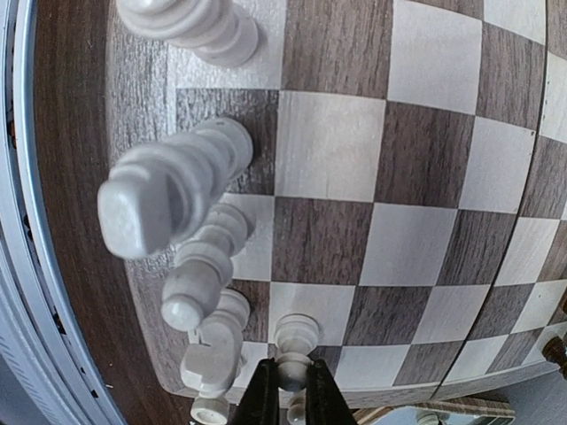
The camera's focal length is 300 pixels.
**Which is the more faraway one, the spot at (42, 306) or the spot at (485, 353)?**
The spot at (42, 306).

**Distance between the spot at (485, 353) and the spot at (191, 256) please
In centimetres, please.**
14.3 cm.

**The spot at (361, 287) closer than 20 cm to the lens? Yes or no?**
Yes.

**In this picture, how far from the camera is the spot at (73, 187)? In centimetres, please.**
11.4 cm.

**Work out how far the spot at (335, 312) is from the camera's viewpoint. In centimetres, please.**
10.4 cm.

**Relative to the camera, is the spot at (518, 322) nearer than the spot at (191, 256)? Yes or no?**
No.

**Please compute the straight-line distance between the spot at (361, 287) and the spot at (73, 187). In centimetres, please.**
13.1 cm.

